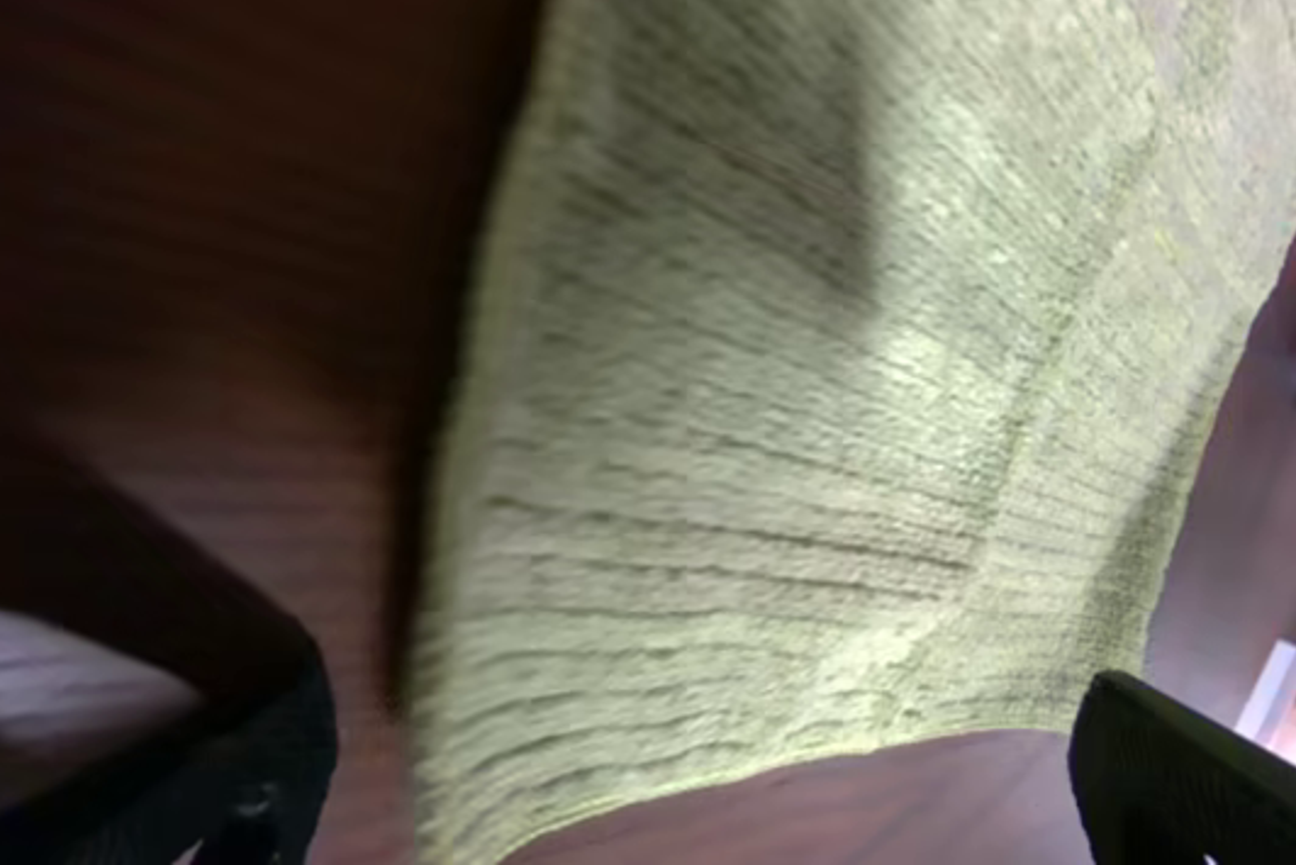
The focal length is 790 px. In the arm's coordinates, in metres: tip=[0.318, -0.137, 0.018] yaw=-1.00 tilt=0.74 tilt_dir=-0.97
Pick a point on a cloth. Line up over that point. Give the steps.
Cloth: pixel (895, 218)
Going straight down, the gripper lands at: (543, 586)
Gap right in the image: about 0.075 m
Gap up in the image: about 0.046 m
Image right, in the arm's axes = (cos(yaw), sin(yaw)) = (cos(-1.00), sin(-1.00)) = (0.540, -0.841)
Image up, in the arm's axes = (-sin(yaw), cos(yaw)) = (0.841, 0.540)
Move = gap right * image right + gap up * image up = 0.075 * (0.540, -0.841) + 0.046 * (0.841, 0.540) = (0.079, -0.038) m
New position = tip + move = (0.318, -0.137) + (0.079, -0.038) = (0.397, -0.175) m
Length of the move = sqrt(0.079^2 + (-0.038)^2) = 0.088 m
Lined up already (within 0.02 m)? 0.088 >= 0.02, so no
